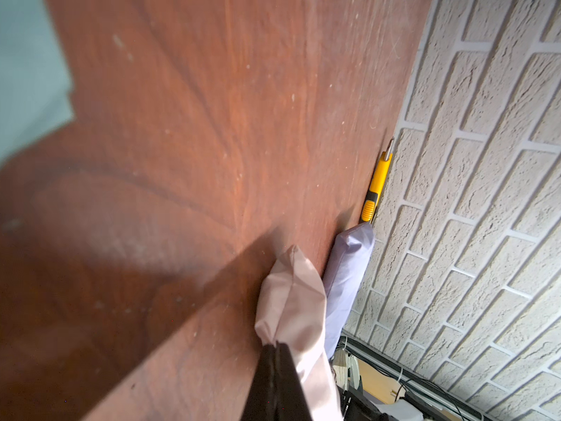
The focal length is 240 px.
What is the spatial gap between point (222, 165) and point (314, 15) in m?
0.071

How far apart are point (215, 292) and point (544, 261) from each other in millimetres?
601

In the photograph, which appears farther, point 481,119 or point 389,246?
point 389,246

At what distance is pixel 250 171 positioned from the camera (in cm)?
9.1

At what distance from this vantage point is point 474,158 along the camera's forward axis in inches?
16.61

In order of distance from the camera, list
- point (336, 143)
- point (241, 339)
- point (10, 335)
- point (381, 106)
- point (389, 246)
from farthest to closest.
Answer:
point (389, 246) → point (381, 106) → point (336, 143) → point (241, 339) → point (10, 335)

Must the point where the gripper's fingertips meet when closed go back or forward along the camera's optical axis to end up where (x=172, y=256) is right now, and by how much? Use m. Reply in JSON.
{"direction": "back", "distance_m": 0.024}

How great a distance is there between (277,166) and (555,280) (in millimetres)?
607

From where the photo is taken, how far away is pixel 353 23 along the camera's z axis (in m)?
0.133

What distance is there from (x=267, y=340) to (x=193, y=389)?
4.2cm

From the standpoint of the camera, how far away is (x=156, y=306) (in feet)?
0.229

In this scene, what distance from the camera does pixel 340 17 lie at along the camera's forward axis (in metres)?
0.117

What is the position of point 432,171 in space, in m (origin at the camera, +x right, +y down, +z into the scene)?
(0.293, -0.070, 0.464)

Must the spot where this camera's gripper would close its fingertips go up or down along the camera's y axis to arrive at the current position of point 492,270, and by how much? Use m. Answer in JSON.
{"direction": "down", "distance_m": 0.060}

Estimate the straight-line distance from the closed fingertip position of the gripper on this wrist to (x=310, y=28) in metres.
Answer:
0.122

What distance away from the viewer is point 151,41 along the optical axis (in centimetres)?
4.9

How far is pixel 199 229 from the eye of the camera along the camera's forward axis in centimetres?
7.6

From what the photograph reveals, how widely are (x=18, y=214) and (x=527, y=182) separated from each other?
578 mm

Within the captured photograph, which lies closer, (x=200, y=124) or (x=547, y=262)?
(x=200, y=124)

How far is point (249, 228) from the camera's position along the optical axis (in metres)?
0.103

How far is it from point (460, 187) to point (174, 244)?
53.3 cm

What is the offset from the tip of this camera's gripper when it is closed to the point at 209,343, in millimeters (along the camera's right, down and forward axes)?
(-30, 1, 8)

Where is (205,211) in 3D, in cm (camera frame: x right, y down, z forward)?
(-2.4, 0.0, 7.6)

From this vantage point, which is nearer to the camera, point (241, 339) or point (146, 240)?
point (146, 240)

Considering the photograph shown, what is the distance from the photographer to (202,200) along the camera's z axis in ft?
0.241

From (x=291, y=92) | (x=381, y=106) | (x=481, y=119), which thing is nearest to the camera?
(x=291, y=92)

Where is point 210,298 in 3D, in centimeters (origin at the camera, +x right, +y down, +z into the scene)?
(-2.8, 3.3, 9.3)
